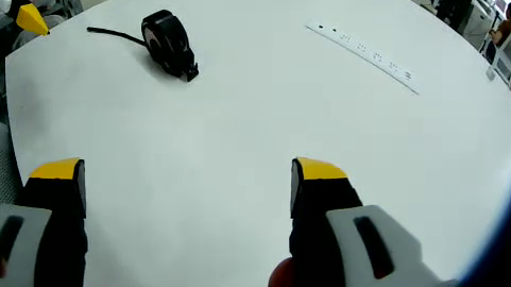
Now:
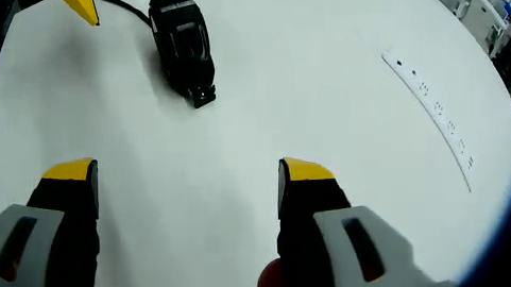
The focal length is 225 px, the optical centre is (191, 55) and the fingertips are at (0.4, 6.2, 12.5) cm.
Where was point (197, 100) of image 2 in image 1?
[188, 75]
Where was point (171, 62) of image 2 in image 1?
[168, 55]
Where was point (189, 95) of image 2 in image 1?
[182, 73]
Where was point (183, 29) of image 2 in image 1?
[172, 31]
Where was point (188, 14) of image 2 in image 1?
[173, 22]
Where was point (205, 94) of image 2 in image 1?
[192, 70]
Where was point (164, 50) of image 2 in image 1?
[162, 49]
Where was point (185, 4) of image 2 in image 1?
[168, 17]
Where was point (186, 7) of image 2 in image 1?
[170, 19]
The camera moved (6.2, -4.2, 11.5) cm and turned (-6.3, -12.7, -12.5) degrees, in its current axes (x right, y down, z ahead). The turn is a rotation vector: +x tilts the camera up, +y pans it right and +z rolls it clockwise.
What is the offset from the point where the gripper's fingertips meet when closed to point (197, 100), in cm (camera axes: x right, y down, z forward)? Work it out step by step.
Same point in image 1: (188, 75)
Lens distortion: small
Without the rotation = (188, 75) rotated by (6.3, 12.7, 12.5) degrees = (236, 55)
Shift in y = 55 - 100 = -45 px
Pixels from centre = 55 - 55 = 0 px
Depth = (focal length * move down - pixels from centre * move ahead) / shift = (225 * (-4.2) - 0 * 11.5) / (-45) = (-945 - 0) / (-45) = -945 / (-45) = 21.0 cm
Right of the camera = (x - centre x) * depth / focal length = (197 - 191) * 21.0 / 225 = 0.6 cm
Down from the camera = (y - centre y) * depth / focal length = (100 - 55) * 21.0 / 225 = 4.2 cm
Offset = (right, down, depth) - fingertips = (0.6, 4.2, 21.0) - (0.4, 6.2, 12.5) = (0.2, -2.0, 8.5) cm
Is that point where the fingertips would close? no
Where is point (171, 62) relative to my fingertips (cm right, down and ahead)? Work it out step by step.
Same point in image 1: (168, 55)
Lens distortion: small
Without the rotation = (168, 55) rotated by (6.3, 12.7, 12.5) degrees = (221, 31)
Shift in x = 221 - 171 = 50 px
Pixels from centre = 221 - 191 = 30 px
Depth = (focal length * move right - pixels from centre * move ahead) / shift = (225 * 6.2 - 30 * 11.5) / 50 = (1395 - 345) / 50 = 1050 / 50 = 21.0 cm
Right of the camera = (x - centre x) * depth / focal length = (171 - 191) * 21.0 / 225 = -1.9 cm
Down from the camera = (y - centre y) * depth / focal length = (62 - 55) * 21.0 / 225 = 0.7 cm
Offset = (right, down, depth) - fingertips = (-1.9, 0.7, 21.0) - (0.4, 6.2, 12.5) = (-2.3, -5.5, 8.5) cm
Is that point where the fingertips would close? no
